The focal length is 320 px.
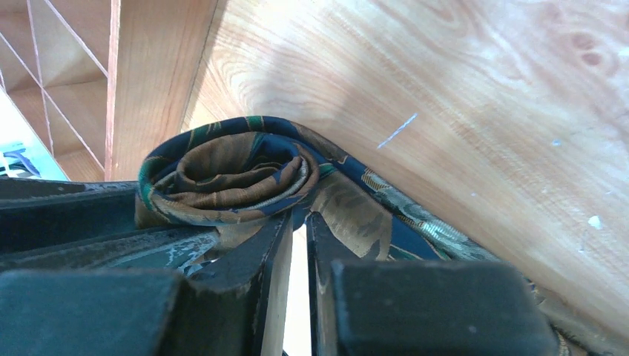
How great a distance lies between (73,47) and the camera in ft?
0.719

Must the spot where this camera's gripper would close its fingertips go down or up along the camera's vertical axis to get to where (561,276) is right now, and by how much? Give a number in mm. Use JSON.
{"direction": "down", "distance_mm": 18}

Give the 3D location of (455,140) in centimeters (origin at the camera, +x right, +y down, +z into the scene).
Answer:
(5.4, -1.3, 11.7)

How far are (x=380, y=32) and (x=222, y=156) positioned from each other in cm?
7.9

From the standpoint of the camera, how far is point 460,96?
0.364 ft

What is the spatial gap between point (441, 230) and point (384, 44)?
77 mm

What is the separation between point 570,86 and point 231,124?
0.392ft

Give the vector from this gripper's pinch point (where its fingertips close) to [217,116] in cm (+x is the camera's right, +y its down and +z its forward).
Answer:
(-5.2, -5.5, 4.9)

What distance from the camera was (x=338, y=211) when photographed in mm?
148

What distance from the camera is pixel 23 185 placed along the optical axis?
0.099 meters

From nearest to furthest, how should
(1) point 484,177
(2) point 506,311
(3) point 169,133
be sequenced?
1. (2) point 506,311
2. (1) point 484,177
3. (3) point 169,133

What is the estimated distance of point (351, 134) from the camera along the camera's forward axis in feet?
0.472

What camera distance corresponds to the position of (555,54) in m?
0.091

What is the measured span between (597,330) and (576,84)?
0.087 m

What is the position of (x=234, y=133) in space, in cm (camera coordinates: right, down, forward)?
(-3.3, -1.9, 13.9)

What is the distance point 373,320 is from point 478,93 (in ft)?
0.331

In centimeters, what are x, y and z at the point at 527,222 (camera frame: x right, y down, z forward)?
(7.7, 1.6, 11.3)

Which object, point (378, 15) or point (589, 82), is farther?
point (378, 15)

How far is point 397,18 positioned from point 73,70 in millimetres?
240

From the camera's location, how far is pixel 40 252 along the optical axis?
91 mm

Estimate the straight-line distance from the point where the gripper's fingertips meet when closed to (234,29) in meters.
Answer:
0.100

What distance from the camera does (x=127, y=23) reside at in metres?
0.136

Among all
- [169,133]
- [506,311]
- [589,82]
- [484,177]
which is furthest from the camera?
[169,133]

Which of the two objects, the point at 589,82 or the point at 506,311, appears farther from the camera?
the point at 589,82

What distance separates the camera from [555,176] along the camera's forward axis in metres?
0.102

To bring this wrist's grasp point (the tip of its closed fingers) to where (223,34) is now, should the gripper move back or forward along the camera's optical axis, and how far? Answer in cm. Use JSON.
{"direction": "forward", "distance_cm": 1.9}

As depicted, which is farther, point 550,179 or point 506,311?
point 550,179
